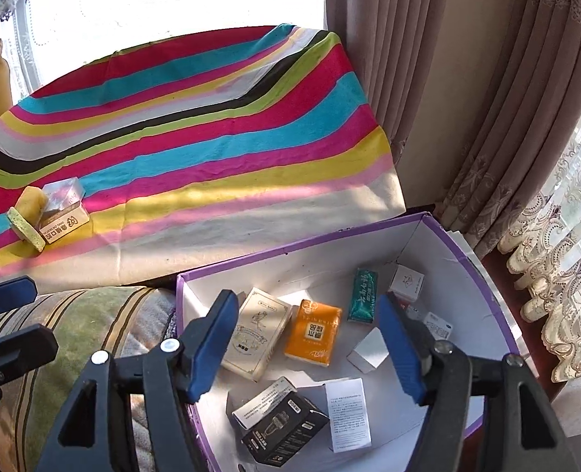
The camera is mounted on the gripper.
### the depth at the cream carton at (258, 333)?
Looks like 26.3 centimeters.

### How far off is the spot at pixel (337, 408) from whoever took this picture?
Roughly 22.6 centimeters.

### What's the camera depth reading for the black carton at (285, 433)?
Looks like 19.6 centimeters.

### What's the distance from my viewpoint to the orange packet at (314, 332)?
The orange packet at (314, 332) sits about 28.6 centimeters away.

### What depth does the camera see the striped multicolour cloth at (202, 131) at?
The depth is 40.4 centimeters.

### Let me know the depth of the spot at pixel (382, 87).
Looks like 47.7 centimeters.

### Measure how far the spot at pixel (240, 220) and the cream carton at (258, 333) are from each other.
About 12.3 centimeters, straight-line.

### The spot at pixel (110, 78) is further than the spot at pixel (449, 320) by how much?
19.4 centimeters.

